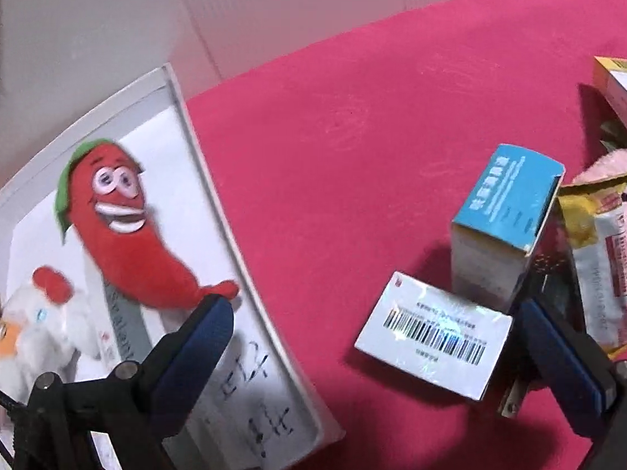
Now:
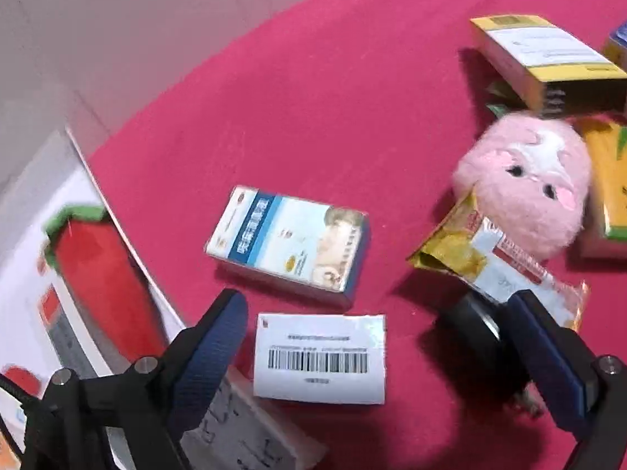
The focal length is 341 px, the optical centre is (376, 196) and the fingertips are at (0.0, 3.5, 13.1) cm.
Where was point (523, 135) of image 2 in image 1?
out of view
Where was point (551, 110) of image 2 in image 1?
out of view
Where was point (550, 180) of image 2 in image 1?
out of view
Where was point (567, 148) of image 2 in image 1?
out of view
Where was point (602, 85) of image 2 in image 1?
out of view
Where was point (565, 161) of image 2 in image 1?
out of view
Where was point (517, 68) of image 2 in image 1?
out of view
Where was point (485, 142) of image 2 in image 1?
[597, 168]
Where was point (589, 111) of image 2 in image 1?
out of view
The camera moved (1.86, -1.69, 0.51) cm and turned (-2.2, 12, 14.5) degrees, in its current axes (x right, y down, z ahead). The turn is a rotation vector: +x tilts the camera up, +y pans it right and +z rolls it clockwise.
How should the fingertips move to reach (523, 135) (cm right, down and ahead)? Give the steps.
Match in image 1: out of view, so can't triangulate
Depth by eye ≈ 15.0 cm
Right of the camera ≈ 7.0 cm
Down from the camera ≈ -2.9 cm
From the fingertips = (right, down, depth) − fingertips = (7.0, -2.9, 15.0) − (0.0, 3.5, 13.1) = (7.0, -6.4, 1.9) cm
Would the fingertips close on that exact spot? no
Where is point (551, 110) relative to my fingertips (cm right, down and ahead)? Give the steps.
Match in image 1: out of view, so can't triangulate
Depth by eye ≈ 15.5 cm
Right of the camera ≈ 9.0 cm
Down from the camera ≈ -4.4 cm
From the fingertips = (right, down, depth) − fingertips = (9.0, -4.4, 15.5) − (0.0, 3.5, 13.1) = (9.0, -7.9, 2.4) cm
Would the fingertips close on that exact spot? no
